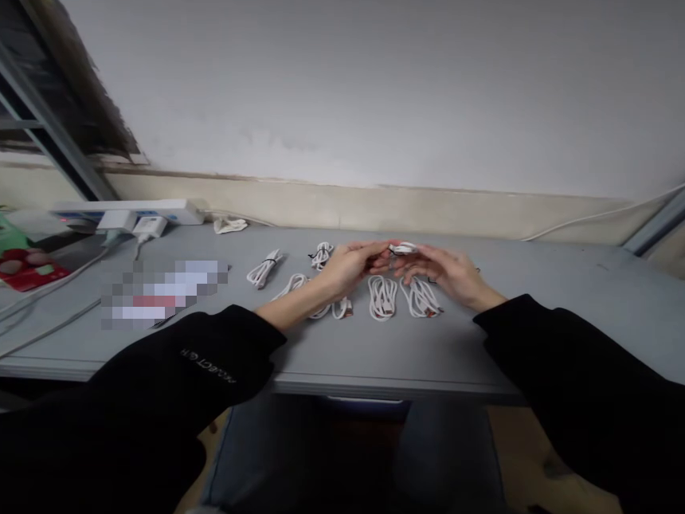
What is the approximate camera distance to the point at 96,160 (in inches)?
20.81

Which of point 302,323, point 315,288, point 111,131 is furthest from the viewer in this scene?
point 111,131

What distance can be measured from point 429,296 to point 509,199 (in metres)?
0.342

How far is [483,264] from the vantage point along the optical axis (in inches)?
16.72

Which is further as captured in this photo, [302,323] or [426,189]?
[426,189]

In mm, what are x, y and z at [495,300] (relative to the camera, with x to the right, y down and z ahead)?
(162, 60, 253)

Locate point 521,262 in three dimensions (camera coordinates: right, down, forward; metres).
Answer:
(0.330, 0.013, 0.434)

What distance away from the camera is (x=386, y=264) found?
0.971ft

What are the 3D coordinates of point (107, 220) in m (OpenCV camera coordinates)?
(-0.419, -0.086, 0.492)

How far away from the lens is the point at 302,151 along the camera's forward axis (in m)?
0.465

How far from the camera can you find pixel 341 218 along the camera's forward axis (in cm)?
54.3

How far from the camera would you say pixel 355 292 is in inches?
14.40

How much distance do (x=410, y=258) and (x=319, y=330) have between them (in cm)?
15.9

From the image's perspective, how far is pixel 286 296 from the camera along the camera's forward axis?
26.9 centimetres

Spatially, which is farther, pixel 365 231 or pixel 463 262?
pixel 365 231

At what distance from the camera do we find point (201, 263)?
401mm

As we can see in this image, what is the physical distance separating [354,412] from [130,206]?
656mm

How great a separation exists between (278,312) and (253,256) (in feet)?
0.775

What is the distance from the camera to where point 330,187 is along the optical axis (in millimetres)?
506

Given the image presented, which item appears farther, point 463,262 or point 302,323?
point 302,323

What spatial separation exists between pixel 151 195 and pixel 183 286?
1.131ft

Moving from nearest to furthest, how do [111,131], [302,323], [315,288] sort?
[315,288] → [302,323] → [111,131]

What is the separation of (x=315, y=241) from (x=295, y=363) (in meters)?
0.319
